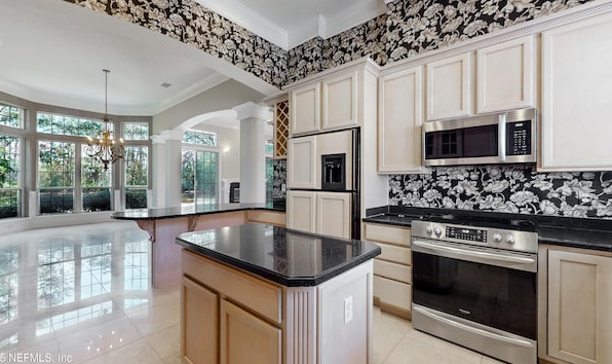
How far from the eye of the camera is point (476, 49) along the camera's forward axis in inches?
94.6

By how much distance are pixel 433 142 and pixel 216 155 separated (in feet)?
24.3

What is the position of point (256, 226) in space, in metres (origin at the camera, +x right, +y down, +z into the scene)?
(-0.40, 0.35, 2.15)

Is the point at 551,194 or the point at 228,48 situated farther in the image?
the point at 228,48

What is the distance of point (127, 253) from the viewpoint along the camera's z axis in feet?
15.4

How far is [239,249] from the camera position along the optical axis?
1457 millimetres

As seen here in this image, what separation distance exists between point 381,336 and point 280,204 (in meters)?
2.33

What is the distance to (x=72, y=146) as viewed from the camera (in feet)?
24.5

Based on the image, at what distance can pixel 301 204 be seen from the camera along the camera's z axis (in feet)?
10.7

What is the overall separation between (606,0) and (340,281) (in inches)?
104

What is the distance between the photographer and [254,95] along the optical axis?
15.2ft

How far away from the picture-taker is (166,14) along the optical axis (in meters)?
2.67

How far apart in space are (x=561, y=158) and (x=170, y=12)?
370 cm

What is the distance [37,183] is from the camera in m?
6.81

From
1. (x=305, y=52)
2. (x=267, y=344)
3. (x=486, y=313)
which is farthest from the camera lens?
(x=305, y=52)

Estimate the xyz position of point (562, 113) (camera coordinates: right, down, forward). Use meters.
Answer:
(1.93, -0.52, 2.07)

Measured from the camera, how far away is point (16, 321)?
2435mm

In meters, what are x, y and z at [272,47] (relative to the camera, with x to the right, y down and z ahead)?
(-0.48, -1.93, 3.85)

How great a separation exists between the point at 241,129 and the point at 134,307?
3197mm

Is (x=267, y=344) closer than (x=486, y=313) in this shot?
Yes

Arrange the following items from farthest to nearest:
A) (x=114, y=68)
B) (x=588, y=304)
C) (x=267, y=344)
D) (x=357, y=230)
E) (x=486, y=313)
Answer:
(x=114, y=68) → (x=357, y=230) → (x=486, y=313) → (x=588, y=304) → (x=267, y=344)

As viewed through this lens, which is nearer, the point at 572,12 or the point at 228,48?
the point at 572,12

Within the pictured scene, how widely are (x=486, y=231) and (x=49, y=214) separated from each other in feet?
31.4
